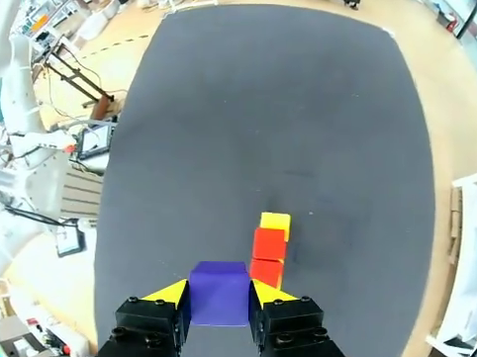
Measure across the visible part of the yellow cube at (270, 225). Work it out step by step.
Real size ≈ 3.2 cm
Edges: (260, 224), (289, 227)
Apparent size = √((289 - 260)² + (227 - 224)²) = 29 px
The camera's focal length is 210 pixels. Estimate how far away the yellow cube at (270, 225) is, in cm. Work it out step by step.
Distance = focal length × real size / apparent size = 210 × 3.2 / 29 = 23.2 cm
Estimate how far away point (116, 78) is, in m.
1.392
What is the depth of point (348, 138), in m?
0.301
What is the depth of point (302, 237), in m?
0.303
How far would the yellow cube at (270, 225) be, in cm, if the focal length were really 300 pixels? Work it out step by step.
Distance = focal length × real size / apparent size = 300 × 3.2 / 29 = 33.1 cm
